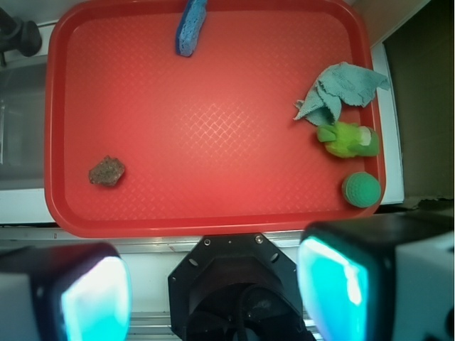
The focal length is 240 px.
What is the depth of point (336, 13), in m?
0.292
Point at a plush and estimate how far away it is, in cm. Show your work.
Location: (348, 139)
Edges: (318, 139), (378, 139)
Size in pixels = 378 - 318 = 60 px
Actual size ≈ 6.9 cm
Depth = focal length · actual size / size in pixels = 240 · 6.9 / 60 = 27.6 cm
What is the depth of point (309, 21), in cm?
29.8
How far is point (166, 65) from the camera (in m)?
0.288
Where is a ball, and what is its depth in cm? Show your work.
Location: (361, 189)
Edges: (343, 193), (380, 186)
Size in pixels = √((380 - 343)² + (193 - 186)²) = 38 px
Actual size ≈ 4.0 cm
Depth = focal length · actual size / size in pixels = 240 · 4.0 / 38 = 25.3 cm
